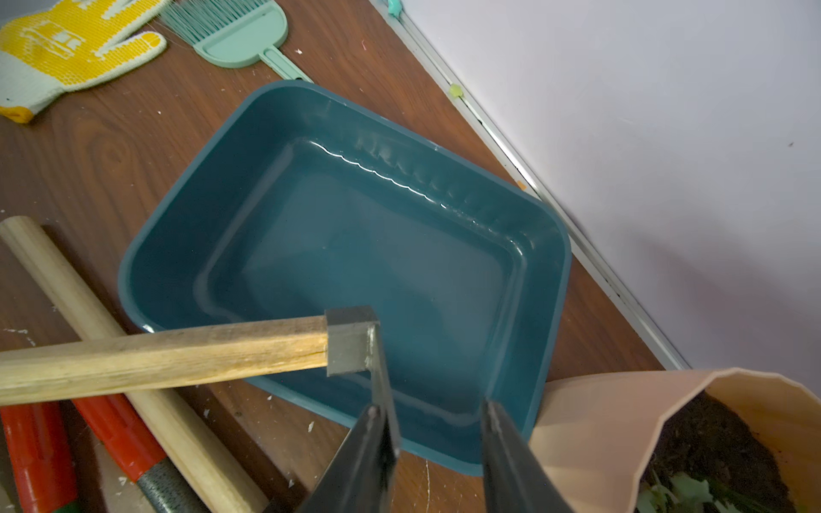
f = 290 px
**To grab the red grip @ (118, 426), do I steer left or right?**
left

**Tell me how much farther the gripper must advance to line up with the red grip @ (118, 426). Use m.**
0.089

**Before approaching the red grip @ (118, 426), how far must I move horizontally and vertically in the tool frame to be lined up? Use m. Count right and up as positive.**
-0.256, -0.131

